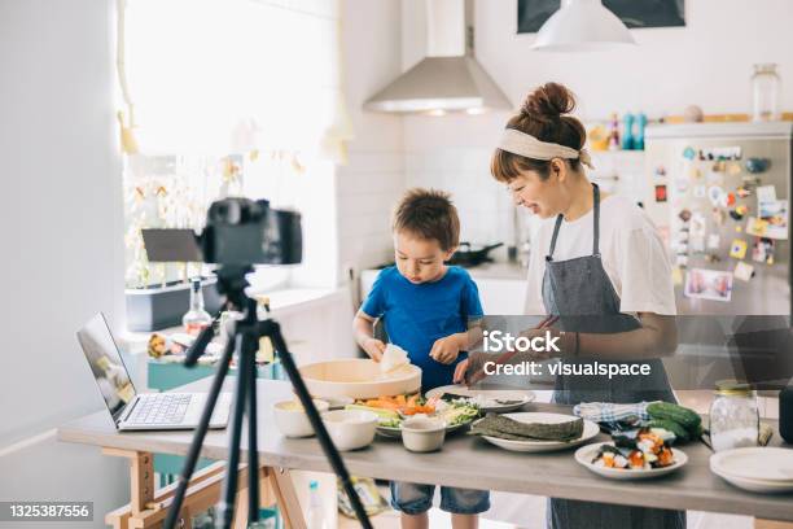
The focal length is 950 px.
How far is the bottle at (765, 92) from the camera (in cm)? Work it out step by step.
Edge pixels: (765, 63), (765, 121)
Real size ≈ 29.3 cm
Size in pixels = 121 − 63 = 58 px
Distance = focal length × real size / size in pixels = 950 × 29.3 / 58 = 479.9 cm
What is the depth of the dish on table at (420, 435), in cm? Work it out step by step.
Edge pixels: (401, 433), (445, 433)
Real size ≈ 9.3 cm
Size in pixels = 445 − 401 = 44 px
Distance = focal length × real size / size in pixels = 950 × 9.3 / 44 = 200.8 cm
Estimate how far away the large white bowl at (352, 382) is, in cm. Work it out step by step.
Edge pixels: (305, 383), (421, 373)
Real size ≈ 29.6 cm
Size in pixels = √((421 − 305)² + (383 − 373)²) = 116 px
Distance = focal length × real size / size in pixels = 950 × 29.6 / 116 = 242.4 cm
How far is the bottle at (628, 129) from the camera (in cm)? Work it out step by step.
Edge pixels: (628, 113), (627, 150)
Real size ≈ 19.9 cm
Size in pixels = √((628 − 627)² + (150 − 113)²) = 37 px
Distance = focal length × real size / size in pixels = 950 × 19.9 / 37 = 510.9 cm
